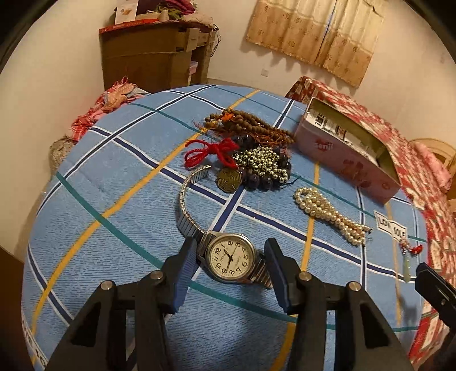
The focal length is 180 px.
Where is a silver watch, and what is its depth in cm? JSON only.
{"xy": [231, 258], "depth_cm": 11.1}
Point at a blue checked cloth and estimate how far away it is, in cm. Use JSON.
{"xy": [114, 200], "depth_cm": 12.3}
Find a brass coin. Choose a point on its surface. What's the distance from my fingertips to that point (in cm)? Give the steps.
Where the fingertips would meet: pixel (229, 242), depth ≈ 13.1 cm
Brass coin: pixel (229, 180), depth ≈ 16.2 cm
Ahead = object depth − fingertip depth = 16.2 − 13.1 = 3.1 cm
Right of the fingertips ≈ 0.0 cm
Down from the fingertips ≈ -5.0 cm
Straight-line distance = √(ahead² + right² + down²) = √(3.1² + 0.0² + (-5.0)²) = 5.9 cm
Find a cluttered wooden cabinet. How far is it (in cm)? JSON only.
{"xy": [154, 57], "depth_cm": 72.9}
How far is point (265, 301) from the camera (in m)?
0.103
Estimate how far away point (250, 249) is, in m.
0.114
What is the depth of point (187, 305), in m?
0.090
